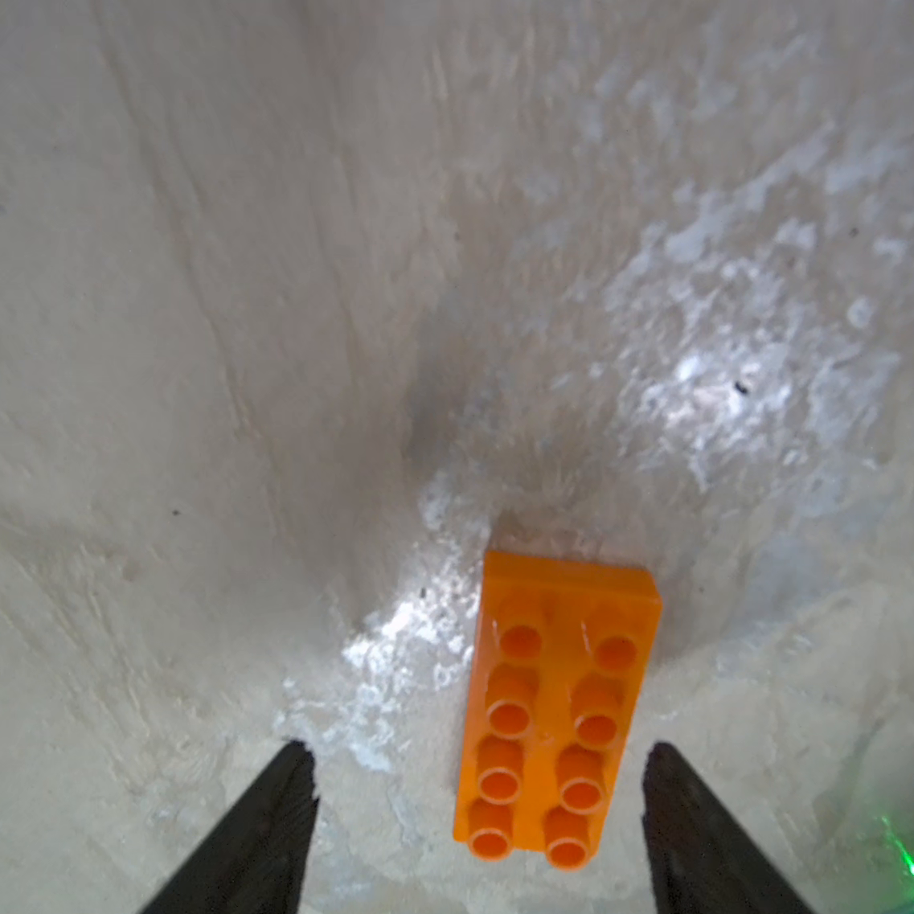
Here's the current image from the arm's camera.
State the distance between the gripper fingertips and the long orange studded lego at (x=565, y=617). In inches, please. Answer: 1.2 inches.
